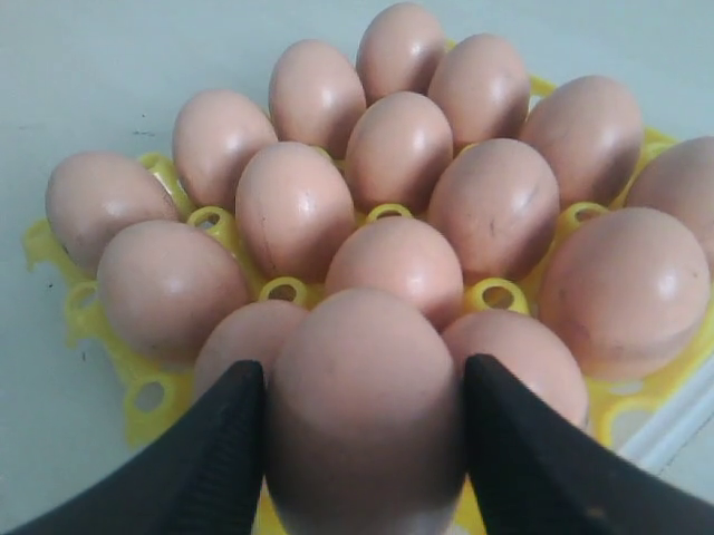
**Question:** Tell me how far into the scene pixel (324, 250) sits, measured from the camera. Answer in a sentence.
**Answer:** It's about 18.6 cm away.

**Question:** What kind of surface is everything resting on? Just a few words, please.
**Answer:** A plain, pale grayish surface

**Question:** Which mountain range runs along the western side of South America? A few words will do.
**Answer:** The Andes

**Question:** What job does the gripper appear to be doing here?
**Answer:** It seems to be picking up or placing an egg at a yellow tray.

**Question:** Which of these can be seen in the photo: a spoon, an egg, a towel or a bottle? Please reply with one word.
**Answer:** Egg

